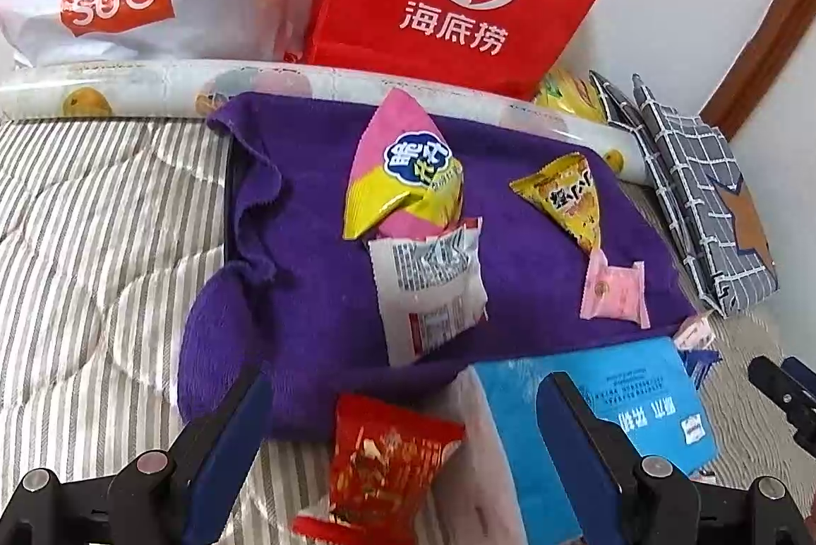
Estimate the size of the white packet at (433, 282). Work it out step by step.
Physical size ≈ 5.5 cm
Opposite edges: (425, 238), (444, 343)
Size in the image = √((444 - 425)² + (343 - 238)²) = 107 px
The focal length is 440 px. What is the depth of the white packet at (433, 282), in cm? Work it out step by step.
Depth = focal length · physical size / size in the image = 440 · 5.5 / 107 = 22.6 cm
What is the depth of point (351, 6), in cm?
30.6
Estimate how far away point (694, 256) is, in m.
0.394
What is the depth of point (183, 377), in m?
0.165
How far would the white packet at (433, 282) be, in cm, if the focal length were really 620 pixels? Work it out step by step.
Depth = focal length · physical size / size in the image = 620 · 5.5 / 107 = 31.9 cm
